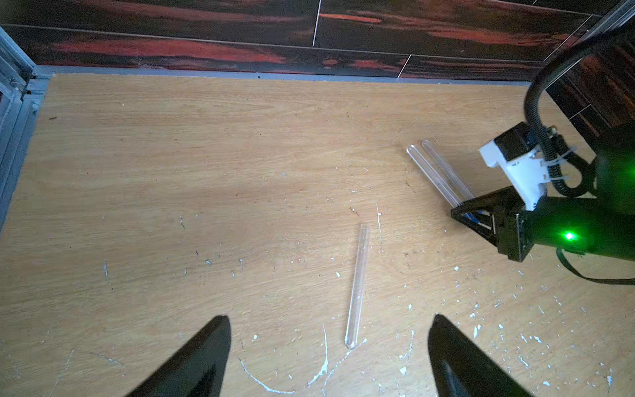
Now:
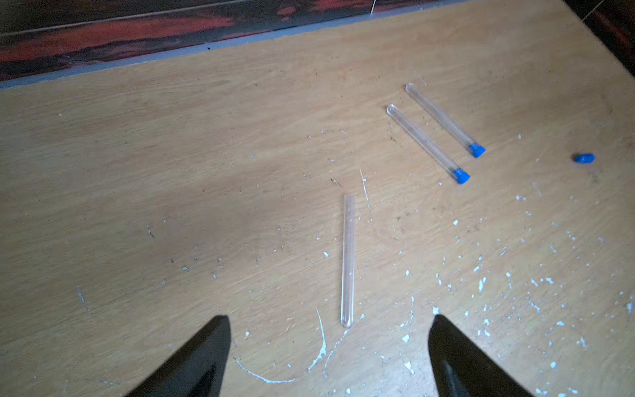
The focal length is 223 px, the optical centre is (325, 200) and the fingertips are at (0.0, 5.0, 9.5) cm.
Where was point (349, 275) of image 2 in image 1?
[357, 298]
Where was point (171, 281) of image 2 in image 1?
[192, 272]
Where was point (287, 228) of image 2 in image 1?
[306, 243]
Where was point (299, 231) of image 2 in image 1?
[316, 248]
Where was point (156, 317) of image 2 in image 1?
[172, 304]
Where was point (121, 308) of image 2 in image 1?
[141, 288]
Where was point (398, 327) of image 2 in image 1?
[396, 357]
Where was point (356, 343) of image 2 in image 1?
[356, 366]
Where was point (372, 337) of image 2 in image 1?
[372, 363]
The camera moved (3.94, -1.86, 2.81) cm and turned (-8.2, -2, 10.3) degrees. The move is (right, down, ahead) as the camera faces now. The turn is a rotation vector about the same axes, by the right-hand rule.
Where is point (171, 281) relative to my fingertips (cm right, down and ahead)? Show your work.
Same point in image 1: (192, 272)
Lens distortion: small
With the camera's turn undone = (192, 272) rotated by (8.2, 2, -10.3) degrees = (219, 258)
Disparity in x = 219 − 171 = 48 px
Pixels from centre = 219 − 325 = -106 px
Depth = (focal length × move right − pixels from centre × move ahead) ÷ disparity = (223 × 3.94 − (-106) × 2.81) ÷ 48 = (878.62 − (-297.86)) ÷ 48 = 1176.48 ÷ 48 = 24.5 cm
Right of the camera ≈ -17.0 cm
Down from the camera ≈ 8.4 cm
From the fingertips = (right, down, depth) − fingertips = (-17.0, 8.4, 24.5) − (0.0, 5.0, 9.5) = (-17.0, 3.4, 15.0) cm
Between the fingers? no
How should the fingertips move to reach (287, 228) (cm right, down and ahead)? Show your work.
Same point in image 1: (306, 243)
Lens distortion: small
With the camera's turn undone = (306, 243) rotated by (8.2, 2, -10.3) degrees = (319, 213)
Disparity in x = 319 − 287 = 32 px
Pixels from centre = 319 − 325 = -6 px
Depth = (focal length × move right − pixels from centre × move ahead) ÷ disparity = (223 × 3.94 − (-6) × 2.81) ÷ 32 = (878.62 − (-16.86)) ÷ 32 = 895.48 ÷ 32 = 28.0 cm
Right of the camera ≈ -4.7 cm
Down from the camera ≈ 3.2 cm
From the fingertips = (right, down, depth) − fingertips = (-4.7, 3.2, 28.0) − (0.0, 5.0, 9.5) = (-4.7, -1.8, 18.5) cm
Between the fingers? no
